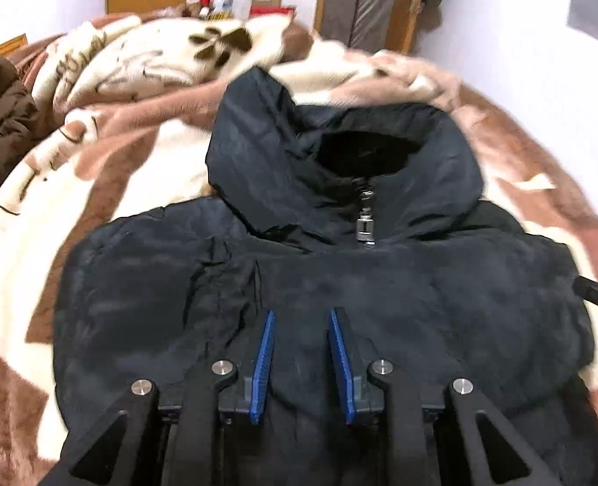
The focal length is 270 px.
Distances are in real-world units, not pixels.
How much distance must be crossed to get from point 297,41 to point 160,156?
35.7 centimetres

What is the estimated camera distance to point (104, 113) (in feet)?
1.16

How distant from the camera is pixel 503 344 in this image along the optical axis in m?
0.12

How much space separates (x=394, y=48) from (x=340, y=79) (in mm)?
2303

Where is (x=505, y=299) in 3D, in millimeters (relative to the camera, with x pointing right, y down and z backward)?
(143, 39, -144)

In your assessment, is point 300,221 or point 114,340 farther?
point 300,221

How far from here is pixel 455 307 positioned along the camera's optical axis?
0.14 meters

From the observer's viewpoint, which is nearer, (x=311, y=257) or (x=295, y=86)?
(x=311, y=257)

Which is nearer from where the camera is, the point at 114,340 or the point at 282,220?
the point at 114,340

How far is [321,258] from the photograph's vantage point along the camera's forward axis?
17.0 centimetres

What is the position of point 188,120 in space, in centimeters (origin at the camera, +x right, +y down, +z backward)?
(-16.0, -17.7, -33.9)

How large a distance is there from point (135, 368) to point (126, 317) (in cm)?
3.3

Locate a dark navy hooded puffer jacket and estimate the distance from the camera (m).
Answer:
(346, 286), 0.154 m

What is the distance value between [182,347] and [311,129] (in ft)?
0.82

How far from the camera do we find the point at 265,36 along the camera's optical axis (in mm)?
417

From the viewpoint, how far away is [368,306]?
14.4 centimetres

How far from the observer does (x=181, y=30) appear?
14.46 inches

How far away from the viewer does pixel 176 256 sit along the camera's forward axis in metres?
0.16
